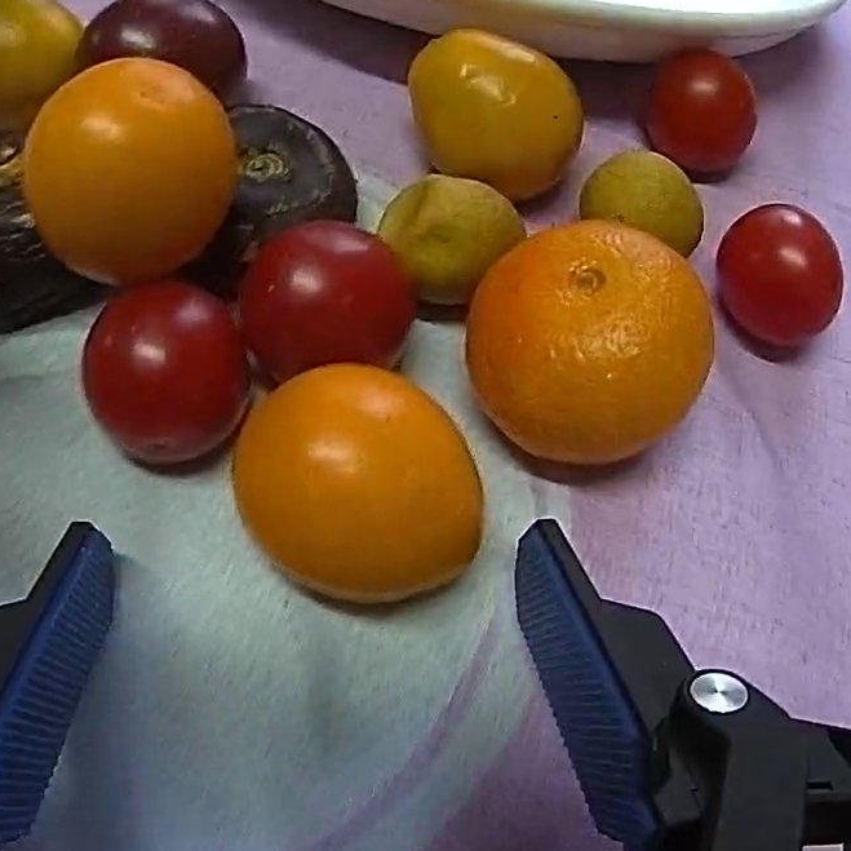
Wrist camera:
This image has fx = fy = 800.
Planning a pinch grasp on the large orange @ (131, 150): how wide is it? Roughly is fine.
approx. 0.04 meters

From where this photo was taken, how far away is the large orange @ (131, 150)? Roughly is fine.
approx. 0.12 meters

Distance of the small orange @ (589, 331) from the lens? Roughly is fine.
approx. 0.12 meters

